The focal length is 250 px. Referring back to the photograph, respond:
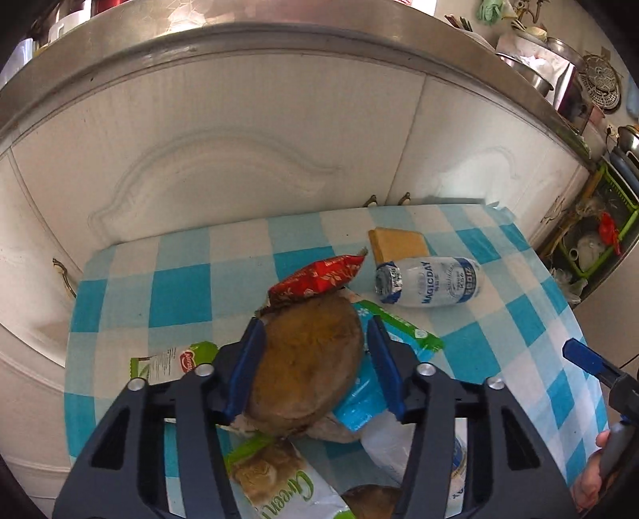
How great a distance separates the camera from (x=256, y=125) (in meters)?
0.170

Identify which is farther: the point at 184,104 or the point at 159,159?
the point at 159,159

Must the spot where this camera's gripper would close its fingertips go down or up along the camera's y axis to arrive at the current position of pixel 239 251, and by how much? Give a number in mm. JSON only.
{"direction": "up", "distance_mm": 43}

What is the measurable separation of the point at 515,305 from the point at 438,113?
0.747ft

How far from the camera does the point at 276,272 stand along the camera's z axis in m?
0.201

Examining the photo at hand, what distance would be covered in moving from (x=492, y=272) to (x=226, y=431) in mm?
301

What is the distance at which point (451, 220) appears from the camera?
11.10 inches

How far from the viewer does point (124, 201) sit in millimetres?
170

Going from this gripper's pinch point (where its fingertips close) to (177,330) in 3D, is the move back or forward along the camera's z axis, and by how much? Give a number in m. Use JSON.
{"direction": "forward", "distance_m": 0.027}

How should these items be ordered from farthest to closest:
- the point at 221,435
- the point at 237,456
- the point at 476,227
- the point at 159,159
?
the point at 476,227 → the point at 159,159 → the point at 221,435 → the point at 237,456

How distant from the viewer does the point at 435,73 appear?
0.161 metres

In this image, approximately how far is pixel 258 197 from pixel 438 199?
25.2 cm

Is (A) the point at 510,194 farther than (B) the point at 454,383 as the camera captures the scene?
Yes

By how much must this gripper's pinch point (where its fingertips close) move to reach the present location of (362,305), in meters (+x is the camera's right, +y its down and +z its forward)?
(0.030, -0.007, 0.019)

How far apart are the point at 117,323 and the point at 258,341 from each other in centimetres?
14.7

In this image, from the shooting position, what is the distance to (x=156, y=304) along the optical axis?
6.57 inches

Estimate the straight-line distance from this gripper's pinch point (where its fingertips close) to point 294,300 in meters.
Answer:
0.019

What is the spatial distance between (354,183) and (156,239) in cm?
21.5

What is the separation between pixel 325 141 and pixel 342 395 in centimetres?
19.8

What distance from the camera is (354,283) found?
20.4 centimetres

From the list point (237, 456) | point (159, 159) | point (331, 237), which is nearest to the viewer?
point (237, 456)

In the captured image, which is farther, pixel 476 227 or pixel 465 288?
pixel 476 227

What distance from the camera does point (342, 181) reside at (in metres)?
0.246

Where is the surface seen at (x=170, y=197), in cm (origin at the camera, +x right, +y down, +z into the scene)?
(-13.3, -5.8, 19.0)

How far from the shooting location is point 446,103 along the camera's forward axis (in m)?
0.194

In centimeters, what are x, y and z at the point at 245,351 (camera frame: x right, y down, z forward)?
(-2.7, 3.5, 8.7)

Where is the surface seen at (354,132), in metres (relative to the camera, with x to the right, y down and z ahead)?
(0.036, -0.119, 0.202)
